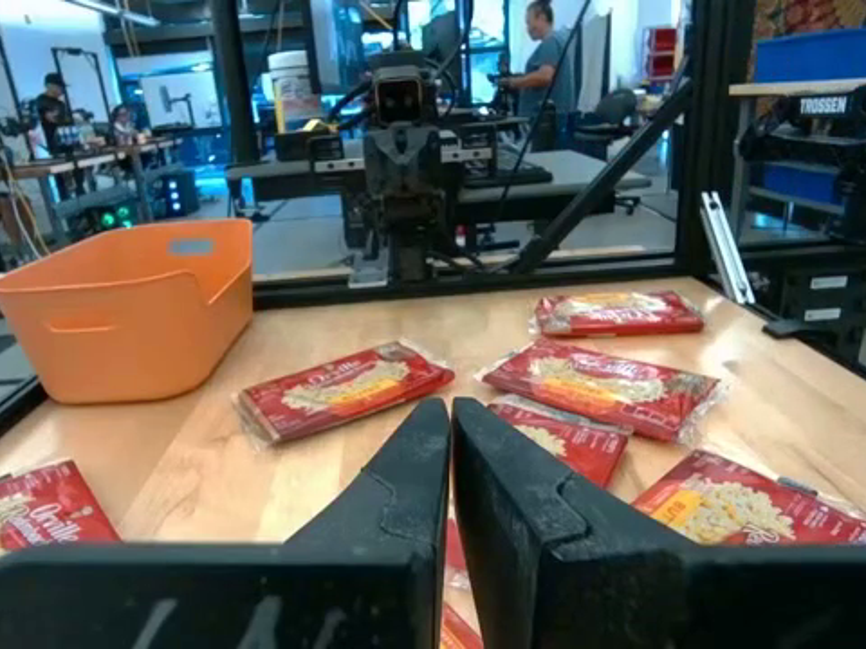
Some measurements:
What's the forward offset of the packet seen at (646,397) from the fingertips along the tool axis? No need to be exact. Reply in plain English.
Measured along the approach axis, the fingertips are short of the packet seen at (646,397) by 304 mm.

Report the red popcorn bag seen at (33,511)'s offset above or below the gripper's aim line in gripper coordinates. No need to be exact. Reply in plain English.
In gripper coordinates, the vertical correction needed to align with the red popcorn bag seen at (33,511) is 178 mm down.

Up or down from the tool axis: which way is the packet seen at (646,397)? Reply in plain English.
To aim directly at the packet seen at (646,397), the end effector must shift, in its own frame, down.

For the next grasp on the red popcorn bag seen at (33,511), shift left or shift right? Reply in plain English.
Relative to the gripper, the red popcorn bag seen at (33,511) is on the left.

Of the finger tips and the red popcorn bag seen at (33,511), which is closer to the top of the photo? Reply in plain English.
The finger tips are nearer the top of the photo than the red popcorn bag seen at (33,511).

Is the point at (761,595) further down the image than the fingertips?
Yes.

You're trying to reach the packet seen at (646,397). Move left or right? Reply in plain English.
From the hand's current position, the packet seen at (646,397) is to the right.

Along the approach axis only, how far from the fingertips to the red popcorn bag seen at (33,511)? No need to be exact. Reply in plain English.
The along-axis distance from the fingertips to the red popcorn bag seen at (33,511) works out to 209 mm.

